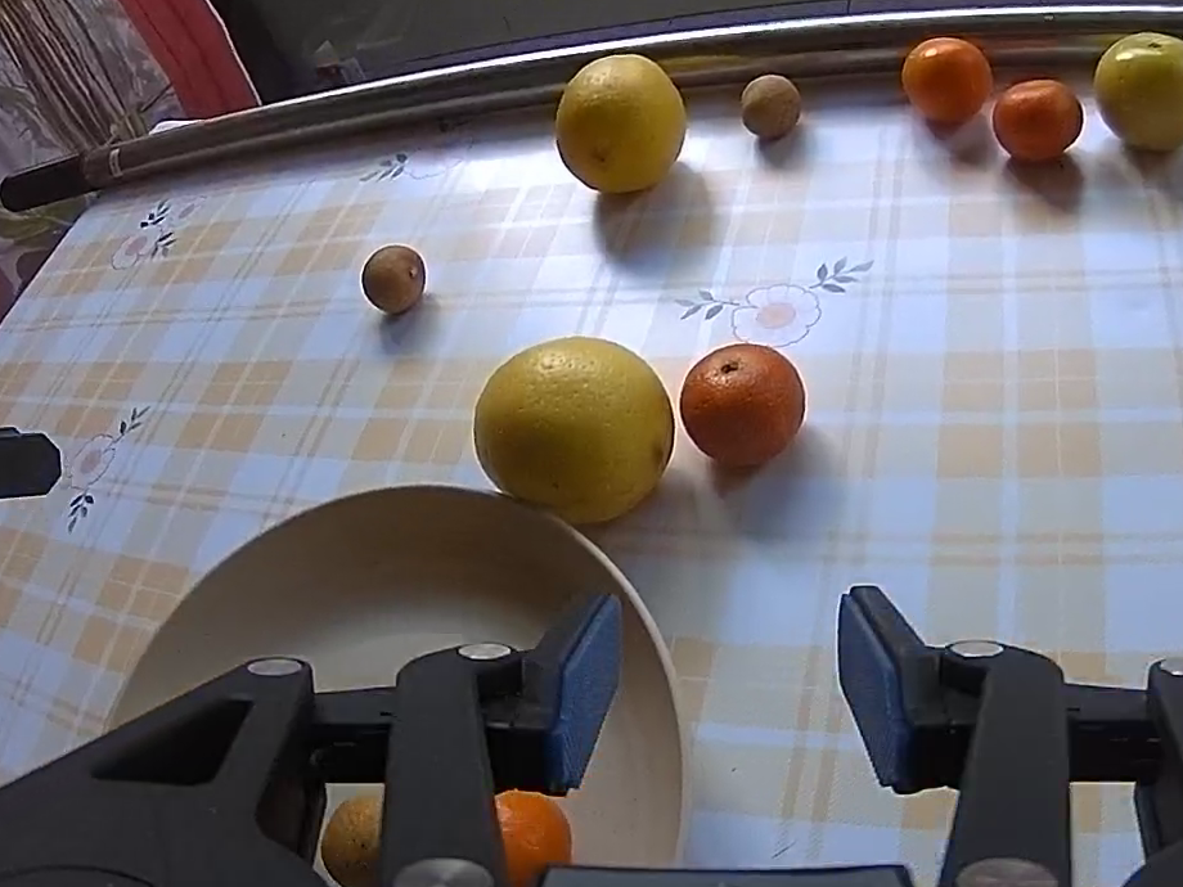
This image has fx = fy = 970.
If the pale rough fruit at column 575, row 419 were shoved sideways into the small brown fruit at column 396, row 274, which side of the pale rough fruit at column 575, row 419 would take the hit, left or right, as the camera sees it?
left
If the small brown fruit at column 396, row 274 drifted to the right in the image, would it gain clearance from the pale rough fruit at column 575, row 419?
no
If the screen darkens row by row starting at the bottom, which of the pale rough fruit at column 575, row 419 or the small brown fruit at column 396, row 274 goes dark first?
the pale rough fruit
